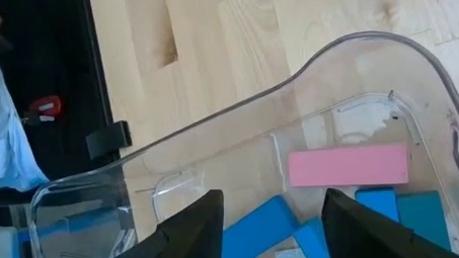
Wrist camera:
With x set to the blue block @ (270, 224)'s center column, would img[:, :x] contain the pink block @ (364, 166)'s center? No.
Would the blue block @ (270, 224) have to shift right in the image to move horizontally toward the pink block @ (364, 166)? Yes.
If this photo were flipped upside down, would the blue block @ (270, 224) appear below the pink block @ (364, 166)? No.
